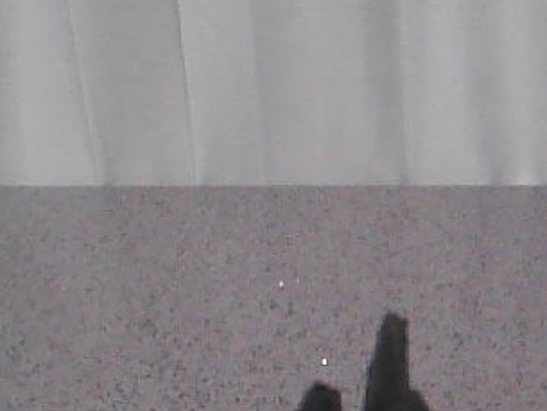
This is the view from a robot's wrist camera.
<question>Compare the depth of pixel (x=465, y=302) and pixel (x=406, y=22). Which is farther?</question>
<answer>pixel (x=406, y=22)</answer>
<question>Could you work out the distance between pixel (x=531, y=34) and pixel (x=465, y=302)?</question>
<answer>approx. 25.2 centimetres</answer>
<question>Has pixel (x=531, y=34) got more than 40 centimetres of space between it and the camera?</question>
<answer>yes</answer>
<question>Tell me the distance from the viewpoint to pixel (x=519, y=42).</question>
<answer>approx. 69.2 centimetres</answer>
<question>What's the range from the camera to pixel (x=182, y=113)?</question>
<answer>approx. 76.1 centimetres</answer>
